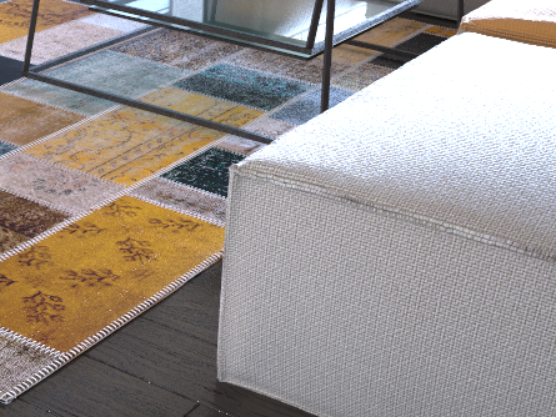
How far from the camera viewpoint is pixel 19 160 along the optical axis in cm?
230

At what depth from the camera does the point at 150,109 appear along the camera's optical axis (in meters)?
2.60

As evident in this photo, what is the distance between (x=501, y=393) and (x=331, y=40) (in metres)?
1.14

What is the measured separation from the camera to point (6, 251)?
1.93 metres

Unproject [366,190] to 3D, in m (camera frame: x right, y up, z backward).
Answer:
(0.11, 0.02, -1.44)

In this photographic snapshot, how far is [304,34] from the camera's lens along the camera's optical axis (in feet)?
8.70

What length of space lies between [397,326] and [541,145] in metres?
0.32

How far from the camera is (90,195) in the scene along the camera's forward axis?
2176 mm

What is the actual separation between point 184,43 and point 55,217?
1210 millimetres

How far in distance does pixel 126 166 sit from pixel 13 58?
78 centimetres

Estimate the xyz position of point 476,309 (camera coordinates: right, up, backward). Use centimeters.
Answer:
(24, -12, -138)

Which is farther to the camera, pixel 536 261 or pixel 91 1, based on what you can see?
pixel 91 1

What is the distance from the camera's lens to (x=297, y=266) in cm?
149

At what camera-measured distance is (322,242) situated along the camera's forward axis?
1467mm

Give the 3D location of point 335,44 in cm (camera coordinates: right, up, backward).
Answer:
(13, 37, -260)

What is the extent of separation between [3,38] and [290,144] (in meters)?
1.75

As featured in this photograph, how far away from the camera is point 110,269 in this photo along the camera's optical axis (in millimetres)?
1904

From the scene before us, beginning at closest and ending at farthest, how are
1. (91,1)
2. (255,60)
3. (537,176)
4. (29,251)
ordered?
(537,176)
(29,251)
(91,1)
(255,60)

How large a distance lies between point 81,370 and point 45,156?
0.82 metres

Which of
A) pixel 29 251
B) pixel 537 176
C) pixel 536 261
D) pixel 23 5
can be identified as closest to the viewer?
pixel 536 261

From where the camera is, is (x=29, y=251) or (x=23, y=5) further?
(x=23, y=5)

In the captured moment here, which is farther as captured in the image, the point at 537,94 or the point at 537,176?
the point at 537,94

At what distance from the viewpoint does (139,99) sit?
8.89 ft
